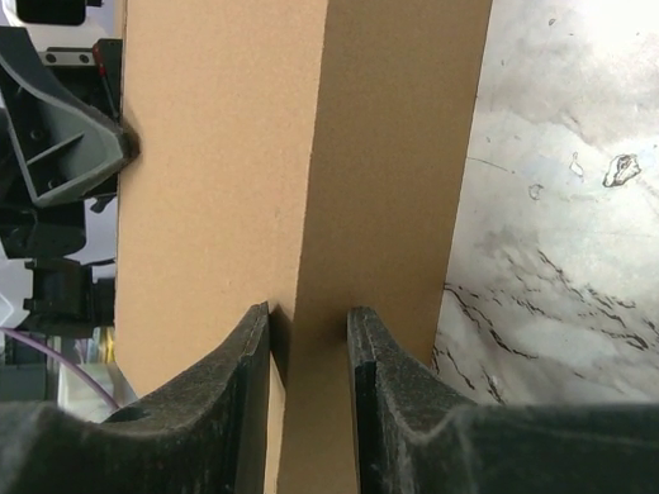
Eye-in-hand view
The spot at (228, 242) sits 17.5 cm from the camera.
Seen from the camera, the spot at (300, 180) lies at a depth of 13.3 cm.
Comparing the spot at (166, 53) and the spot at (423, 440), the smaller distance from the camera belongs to the spot at (423, 440).
